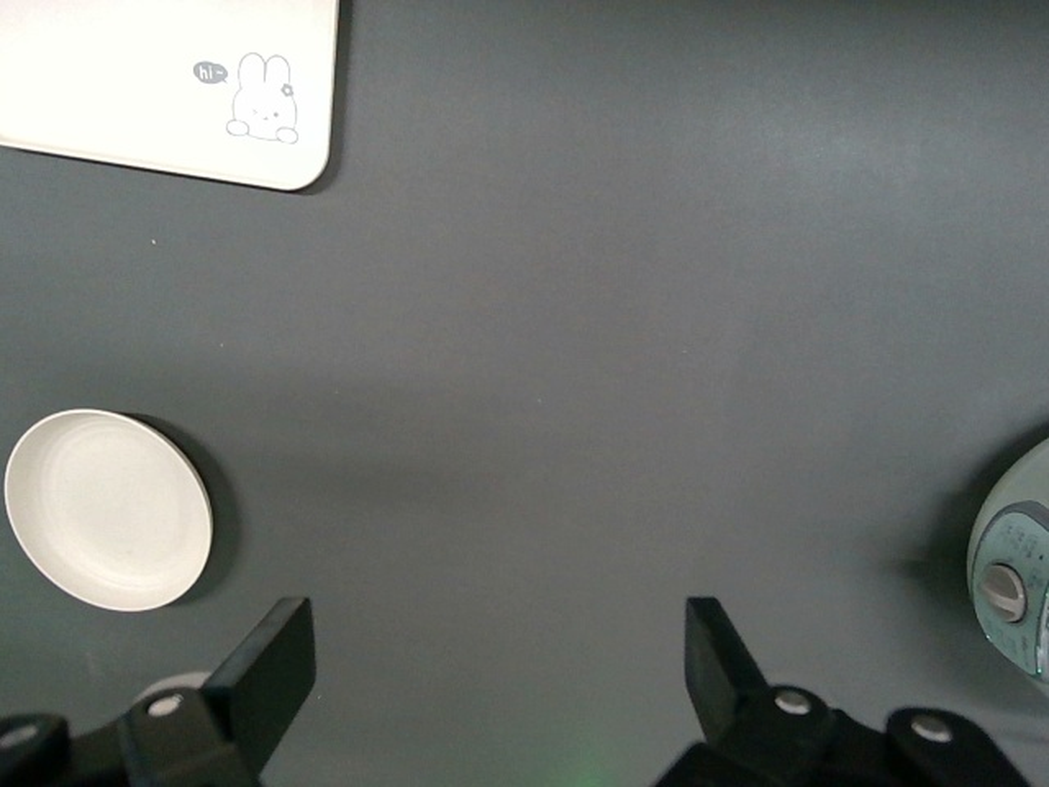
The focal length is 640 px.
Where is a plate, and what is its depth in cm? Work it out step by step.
Pixel: (107, 500)
Edge pixels: (29, 429), (187, 588)
Span in pixels = sqrt((187 - 29)^2 + (588 - 429)^2) = 224 px
True span: about 19.9 cm
Distance from the camera = focal length * true span / span in pixels = 640 * 19.9 / 224 = 56.9 cm
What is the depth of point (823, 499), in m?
0.532
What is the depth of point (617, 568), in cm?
56.6
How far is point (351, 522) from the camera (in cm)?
58.1
